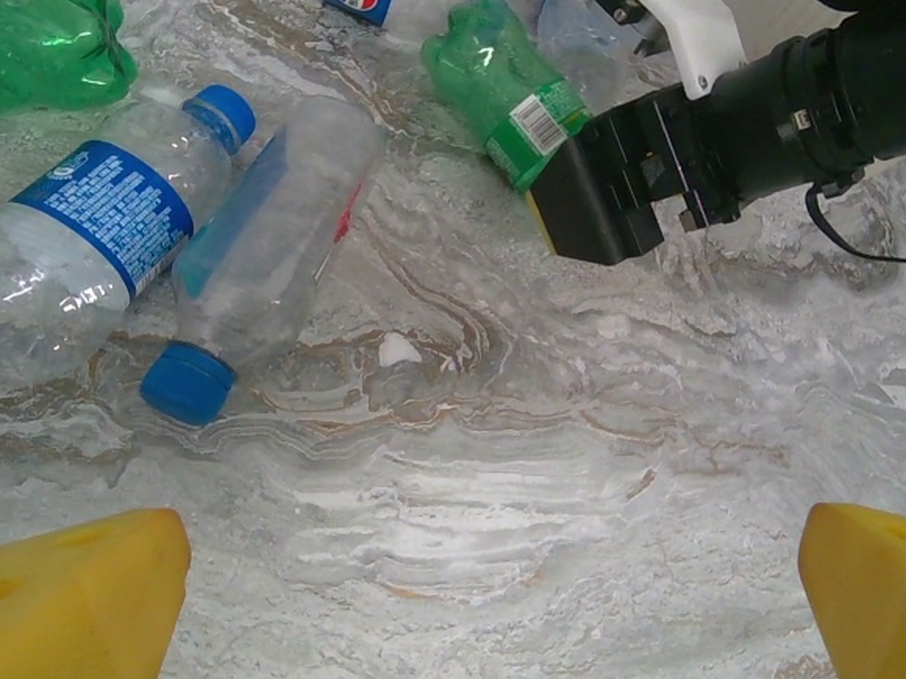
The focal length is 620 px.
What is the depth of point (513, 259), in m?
0.36
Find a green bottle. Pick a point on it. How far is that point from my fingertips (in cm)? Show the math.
Where the fingertips would meet: at (491, 542), depth ≈ 9.3 cm
Green bottle: at (486, 69), depth ≈ 34.2 cm
Forward = object depth - fingertip depth = 34.2 - 9.3 = 24.9 cm
Right of the fingertips ≈ 0.1 cm
Down from the fingertips ≈ -17.1 cm
Straight-line distance = sqrt(forward^2 + right^2 + down^2) = sqrt(24.9^2 + 0.1^2 + (-17.1)^2) = 30.2 cm
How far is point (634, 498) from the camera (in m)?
0.32
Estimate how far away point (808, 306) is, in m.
0.43
